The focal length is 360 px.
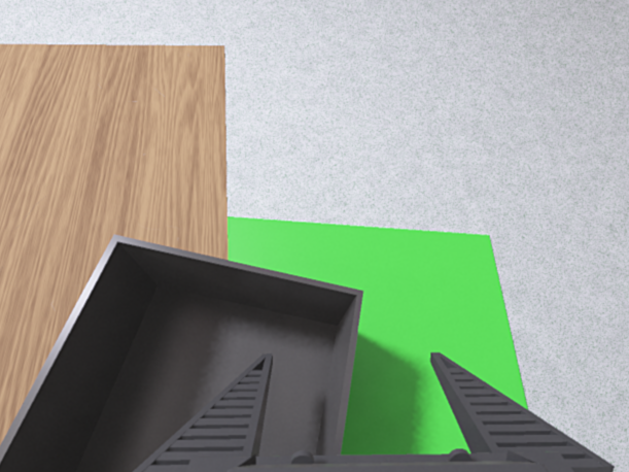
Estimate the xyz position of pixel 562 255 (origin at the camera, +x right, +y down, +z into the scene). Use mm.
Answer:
(907, 70, 1288)

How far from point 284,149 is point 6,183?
1.236 meters

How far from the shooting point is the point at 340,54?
1.690 meters

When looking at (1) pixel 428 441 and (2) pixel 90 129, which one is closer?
(1) pixel 428 441

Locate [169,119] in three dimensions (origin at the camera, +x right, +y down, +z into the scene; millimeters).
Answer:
(-94, -76, 231)

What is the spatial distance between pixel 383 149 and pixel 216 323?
4.487ft

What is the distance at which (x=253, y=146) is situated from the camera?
1388 mm

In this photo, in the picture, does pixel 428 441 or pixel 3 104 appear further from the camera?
pixel 3 104

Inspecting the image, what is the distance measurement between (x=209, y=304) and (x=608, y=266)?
1581 mm

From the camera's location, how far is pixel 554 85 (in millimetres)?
1731

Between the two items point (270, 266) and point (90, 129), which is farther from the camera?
point (90, 129)

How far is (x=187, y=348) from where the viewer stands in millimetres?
166

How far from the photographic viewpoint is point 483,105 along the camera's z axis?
161.6 cm

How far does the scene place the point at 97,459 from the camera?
0.144 metres

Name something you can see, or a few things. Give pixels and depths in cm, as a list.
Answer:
- bin (178, 359): 16.3 cm

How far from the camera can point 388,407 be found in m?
0.165

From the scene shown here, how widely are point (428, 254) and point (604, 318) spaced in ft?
4.494

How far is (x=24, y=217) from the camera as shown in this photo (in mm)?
191
